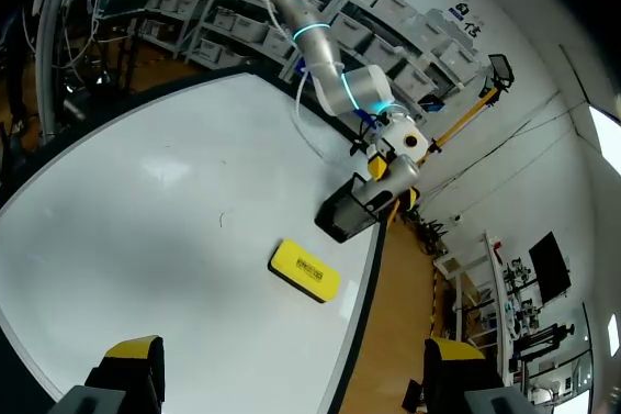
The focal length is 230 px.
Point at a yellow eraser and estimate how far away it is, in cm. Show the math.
Location: (292, 263)
Endpoints: (275, 251), (337, 293)
Size in the image = √((337 − 275)² + (293 − 251)²) = 75 px
Physical size ≈ 11.3 cm
Distance = focal length × physical size ÷ size in the image = 230 × 11.3 ÷ 75 = 34.7 cm
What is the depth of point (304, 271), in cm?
33.4
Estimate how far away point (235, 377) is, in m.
0.238
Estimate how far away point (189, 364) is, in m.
0.220
